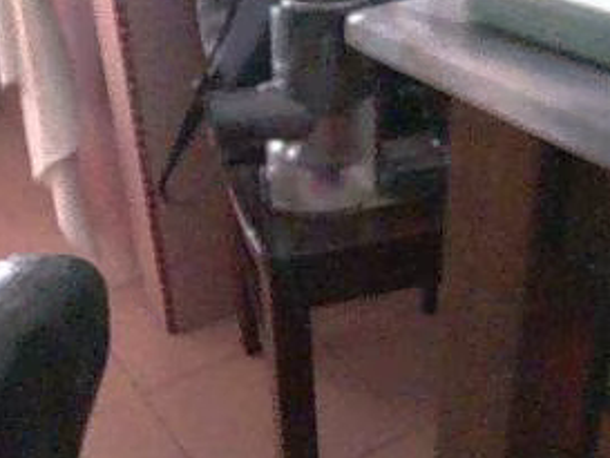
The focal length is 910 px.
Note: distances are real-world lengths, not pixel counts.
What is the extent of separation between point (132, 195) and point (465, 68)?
0.990 m

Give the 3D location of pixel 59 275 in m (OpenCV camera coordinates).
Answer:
(-0.024, 0.005, 0.091)

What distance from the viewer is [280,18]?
0.811 m

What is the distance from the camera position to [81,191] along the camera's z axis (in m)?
1.434

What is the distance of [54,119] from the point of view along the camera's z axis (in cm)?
132.6

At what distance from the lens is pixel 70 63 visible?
1.307m

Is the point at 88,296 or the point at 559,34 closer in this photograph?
the point at 88,296

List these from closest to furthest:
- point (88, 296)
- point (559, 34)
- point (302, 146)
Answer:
point (88, 296) → point (559, 34) → point (302, 146)

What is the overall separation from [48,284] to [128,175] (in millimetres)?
1222

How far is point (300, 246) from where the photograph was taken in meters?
0.836

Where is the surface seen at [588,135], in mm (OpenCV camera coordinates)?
(97, -32, 313)

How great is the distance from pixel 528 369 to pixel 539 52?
0.538ft

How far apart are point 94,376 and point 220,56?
880 mm

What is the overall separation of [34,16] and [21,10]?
0.019m

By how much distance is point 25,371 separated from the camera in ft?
0.253

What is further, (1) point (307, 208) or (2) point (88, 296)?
(1) point (307, 208)

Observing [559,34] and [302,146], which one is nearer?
[559,34]

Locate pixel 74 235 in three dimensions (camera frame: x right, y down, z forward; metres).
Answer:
(-0.368, 0.012, 1.471)

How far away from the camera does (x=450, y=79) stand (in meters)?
0.371

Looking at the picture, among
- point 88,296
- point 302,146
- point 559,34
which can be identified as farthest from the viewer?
point 302,146

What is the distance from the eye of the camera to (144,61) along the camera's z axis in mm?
1166

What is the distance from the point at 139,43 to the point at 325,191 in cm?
41.7

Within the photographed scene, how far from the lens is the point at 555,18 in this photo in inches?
14.08
